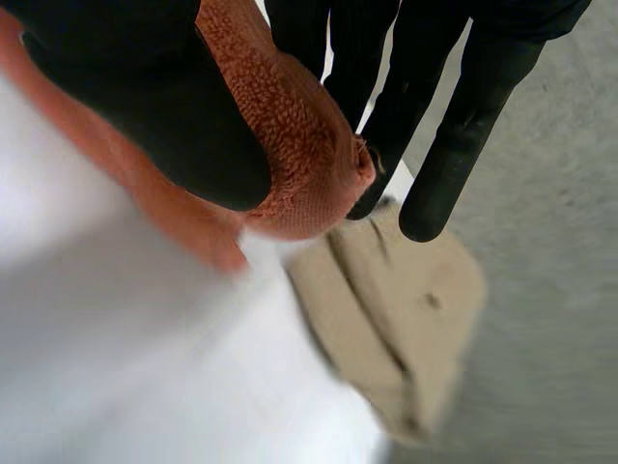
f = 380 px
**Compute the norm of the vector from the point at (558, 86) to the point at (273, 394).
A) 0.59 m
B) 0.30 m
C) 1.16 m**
A

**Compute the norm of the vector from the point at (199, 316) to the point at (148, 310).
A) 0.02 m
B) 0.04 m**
B

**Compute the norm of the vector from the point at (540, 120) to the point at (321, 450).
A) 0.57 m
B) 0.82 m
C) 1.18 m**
A

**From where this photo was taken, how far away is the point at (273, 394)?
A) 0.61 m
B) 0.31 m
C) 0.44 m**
B

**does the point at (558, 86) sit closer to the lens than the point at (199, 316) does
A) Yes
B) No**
B

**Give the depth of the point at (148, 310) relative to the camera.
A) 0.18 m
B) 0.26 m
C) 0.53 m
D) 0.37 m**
B

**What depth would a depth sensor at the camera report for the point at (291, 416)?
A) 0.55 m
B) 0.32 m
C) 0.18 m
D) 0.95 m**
B

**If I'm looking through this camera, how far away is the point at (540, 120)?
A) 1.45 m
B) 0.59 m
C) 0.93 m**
B

